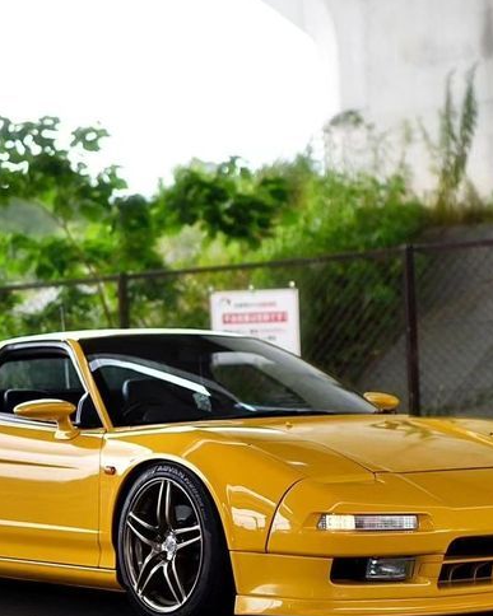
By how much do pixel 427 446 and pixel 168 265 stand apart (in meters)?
13.7

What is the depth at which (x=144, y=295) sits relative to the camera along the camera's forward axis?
1729cm

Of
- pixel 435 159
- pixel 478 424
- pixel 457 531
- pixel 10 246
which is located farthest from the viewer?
pixel 435 159

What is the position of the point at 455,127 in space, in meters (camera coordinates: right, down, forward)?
(2.54, -2.20, 21.32)

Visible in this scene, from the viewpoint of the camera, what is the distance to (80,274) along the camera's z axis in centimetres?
1840

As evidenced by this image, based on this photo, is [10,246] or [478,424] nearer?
[478,424]

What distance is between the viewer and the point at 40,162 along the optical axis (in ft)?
53.9

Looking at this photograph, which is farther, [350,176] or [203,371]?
[350,176]

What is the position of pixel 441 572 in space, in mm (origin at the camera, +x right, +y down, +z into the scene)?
(752, 1020, 6741)

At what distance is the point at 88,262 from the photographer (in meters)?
17.7

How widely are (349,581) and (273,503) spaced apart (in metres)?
0.42

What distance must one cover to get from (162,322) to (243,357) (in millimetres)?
8842

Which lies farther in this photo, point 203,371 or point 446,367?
point 446,367

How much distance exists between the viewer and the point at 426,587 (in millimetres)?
6700

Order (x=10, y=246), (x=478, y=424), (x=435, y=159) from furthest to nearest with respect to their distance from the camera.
(x=435, y=159), (x=10, y=246), (x=478, y=424)

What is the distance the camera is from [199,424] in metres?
7.58

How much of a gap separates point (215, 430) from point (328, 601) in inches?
39.1

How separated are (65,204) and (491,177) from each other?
648 cm

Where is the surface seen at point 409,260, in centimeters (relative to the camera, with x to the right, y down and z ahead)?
(117, -34, 1260)

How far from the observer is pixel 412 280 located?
12.6 metres

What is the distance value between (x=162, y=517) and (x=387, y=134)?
1522 centimetres

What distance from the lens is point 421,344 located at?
1873 cm

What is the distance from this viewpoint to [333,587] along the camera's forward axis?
6.69m
